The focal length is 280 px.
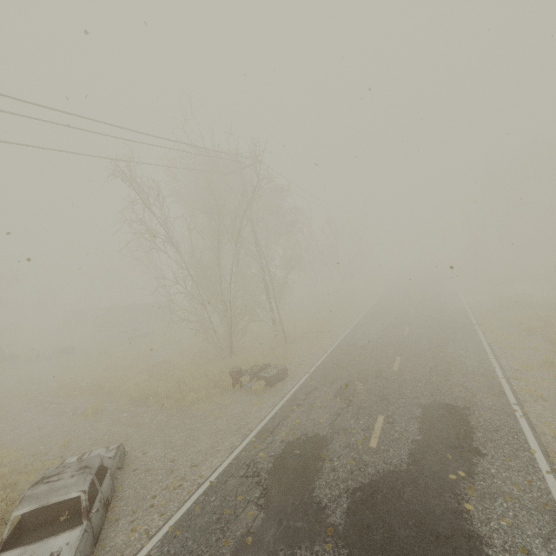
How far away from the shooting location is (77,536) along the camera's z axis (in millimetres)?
5516

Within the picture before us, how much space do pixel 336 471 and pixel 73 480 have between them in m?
6.12

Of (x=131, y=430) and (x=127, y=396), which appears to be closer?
(x=131, y=430)

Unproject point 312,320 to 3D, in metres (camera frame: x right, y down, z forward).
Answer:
(2.66, 3.26, 21.53)

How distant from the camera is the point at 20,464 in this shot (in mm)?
9484

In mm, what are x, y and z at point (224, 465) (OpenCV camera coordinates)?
(-1478, 5180, 7691)

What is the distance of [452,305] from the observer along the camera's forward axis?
21.6m

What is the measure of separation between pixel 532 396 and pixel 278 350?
1092 centimetres

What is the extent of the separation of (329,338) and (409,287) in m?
18.2

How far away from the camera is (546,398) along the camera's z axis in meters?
9.02

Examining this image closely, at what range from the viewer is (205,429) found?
385 inches

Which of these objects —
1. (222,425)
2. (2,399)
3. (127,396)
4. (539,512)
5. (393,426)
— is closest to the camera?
(539,512)

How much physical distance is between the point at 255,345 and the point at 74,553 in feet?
45.0

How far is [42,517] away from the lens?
627cm

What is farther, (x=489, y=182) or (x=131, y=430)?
(x=489, y=182)

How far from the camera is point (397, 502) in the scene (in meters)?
5.79

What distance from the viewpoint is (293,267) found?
1884 cm

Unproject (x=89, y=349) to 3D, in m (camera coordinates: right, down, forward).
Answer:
(-15.87, 6.02, 23.34)

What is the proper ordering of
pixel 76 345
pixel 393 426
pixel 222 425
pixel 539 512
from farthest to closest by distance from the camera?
1. pixel 76 345
2. pixel 222 425
3. pixel 393 426
4. pixel 539 512

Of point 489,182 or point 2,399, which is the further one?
point 489,182

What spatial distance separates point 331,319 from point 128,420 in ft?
51.5
